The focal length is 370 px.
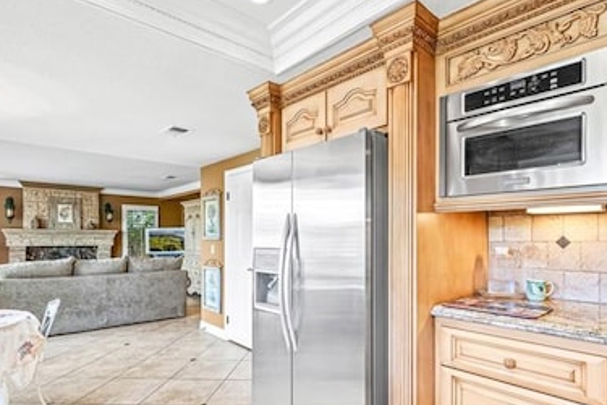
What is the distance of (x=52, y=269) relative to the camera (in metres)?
5.39

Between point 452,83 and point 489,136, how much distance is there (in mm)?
336

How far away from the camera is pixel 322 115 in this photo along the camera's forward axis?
2.27 metres

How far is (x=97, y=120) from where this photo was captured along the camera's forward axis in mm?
4298

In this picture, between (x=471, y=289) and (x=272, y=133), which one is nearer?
(x=471, y=289)

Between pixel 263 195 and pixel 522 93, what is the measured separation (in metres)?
1.44

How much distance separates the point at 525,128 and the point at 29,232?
10.0m

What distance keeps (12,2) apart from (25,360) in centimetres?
214

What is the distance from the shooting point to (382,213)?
1767 mm

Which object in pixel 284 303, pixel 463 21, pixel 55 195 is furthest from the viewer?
pixel 55 195

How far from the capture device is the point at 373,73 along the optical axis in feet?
6.50

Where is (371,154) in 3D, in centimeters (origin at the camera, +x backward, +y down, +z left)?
(-176, -22, -34)

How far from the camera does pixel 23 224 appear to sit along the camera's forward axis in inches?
349

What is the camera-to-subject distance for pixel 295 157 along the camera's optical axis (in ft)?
6.83

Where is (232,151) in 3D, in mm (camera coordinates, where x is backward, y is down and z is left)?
(-5358, -666, 928)

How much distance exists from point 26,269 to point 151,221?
524cm

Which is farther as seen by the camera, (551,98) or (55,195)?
(55,195)

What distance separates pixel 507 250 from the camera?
1.94 m

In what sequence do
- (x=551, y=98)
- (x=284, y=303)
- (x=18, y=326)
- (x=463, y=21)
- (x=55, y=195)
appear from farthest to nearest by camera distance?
(x=55, y=195) → (x=18, y=326) → (x=284, y=303) → (x=463, y=21) → (x=551, y=98)

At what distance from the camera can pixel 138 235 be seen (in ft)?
33.6

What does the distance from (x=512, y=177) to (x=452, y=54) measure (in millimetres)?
674

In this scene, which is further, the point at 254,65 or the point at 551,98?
the point at 254,65

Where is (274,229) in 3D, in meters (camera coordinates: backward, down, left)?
(-2.19, 0.17, 0.15)
